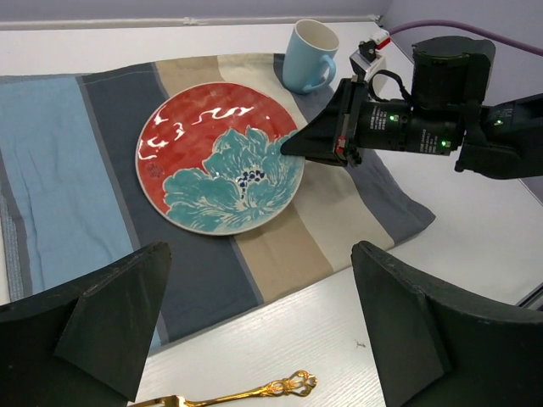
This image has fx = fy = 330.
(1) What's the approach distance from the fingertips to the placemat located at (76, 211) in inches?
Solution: 6.0 in
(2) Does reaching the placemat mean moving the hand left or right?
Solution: left
